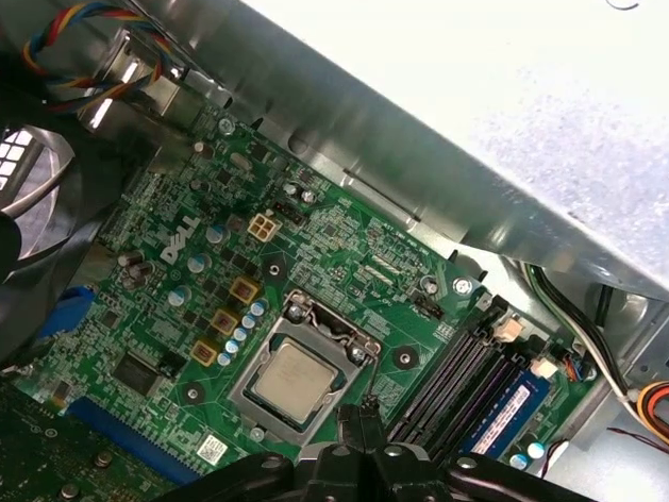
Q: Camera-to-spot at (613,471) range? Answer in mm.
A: 211
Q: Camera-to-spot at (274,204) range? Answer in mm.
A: 187
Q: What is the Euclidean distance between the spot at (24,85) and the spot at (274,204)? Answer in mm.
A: 96
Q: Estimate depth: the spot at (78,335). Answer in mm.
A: 209
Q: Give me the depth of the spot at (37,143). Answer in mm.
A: 146
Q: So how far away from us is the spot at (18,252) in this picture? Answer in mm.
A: 121
